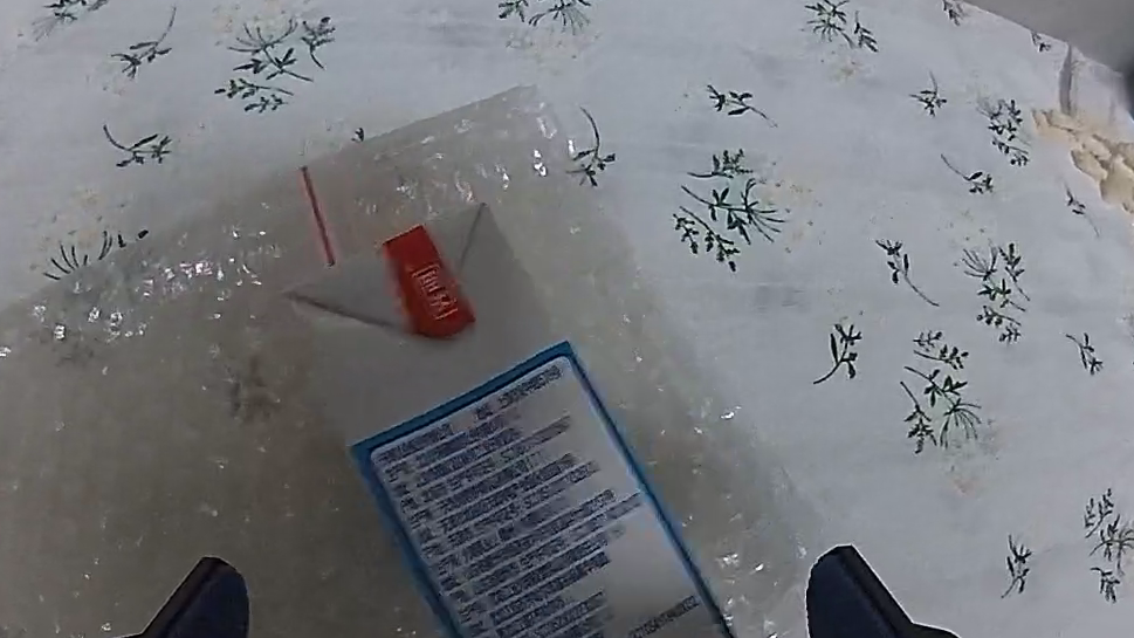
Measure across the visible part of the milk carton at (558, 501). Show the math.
Physical size ≈ 4.0 cm
Endpoints: (418, 581), (635, 458)
Size in pixels = √((635 - 418)² + (581 - 458)²) = 249 px
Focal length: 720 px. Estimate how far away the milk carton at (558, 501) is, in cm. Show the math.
Distance from the camera = focal length × physical size / size in pixels = 720 × 4.0 / 249 = 11.6 cm
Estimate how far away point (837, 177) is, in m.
0.237
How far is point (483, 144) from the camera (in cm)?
21.5
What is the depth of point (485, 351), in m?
0.120
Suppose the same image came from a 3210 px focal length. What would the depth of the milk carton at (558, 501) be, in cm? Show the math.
Distance from the camera = focal length × physical size / size in pixels = 3210 × 4.0 / 249 = 51.6 cm
